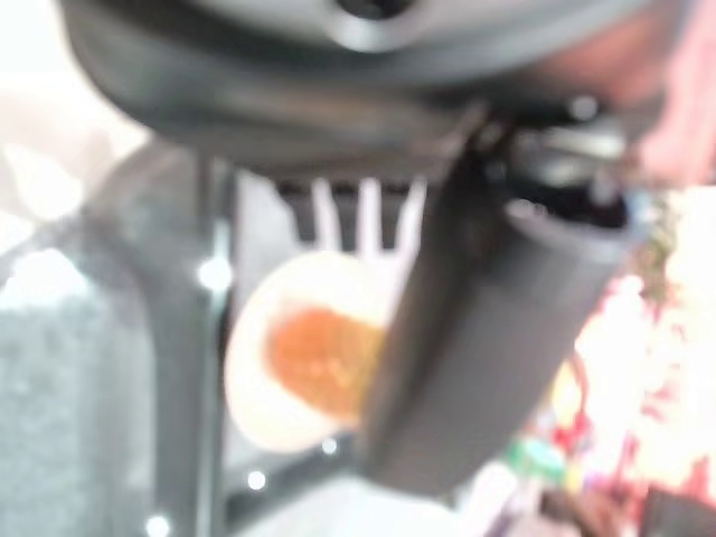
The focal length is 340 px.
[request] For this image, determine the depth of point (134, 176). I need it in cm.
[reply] 22.0 cm
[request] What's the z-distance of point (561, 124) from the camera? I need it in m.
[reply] 0.052 m
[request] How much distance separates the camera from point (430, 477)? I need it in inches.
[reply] 3.3 in
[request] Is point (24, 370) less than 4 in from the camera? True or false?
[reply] false
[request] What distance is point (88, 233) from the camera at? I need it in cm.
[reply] 20.4 cm
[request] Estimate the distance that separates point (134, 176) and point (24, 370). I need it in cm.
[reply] 12.7 cm
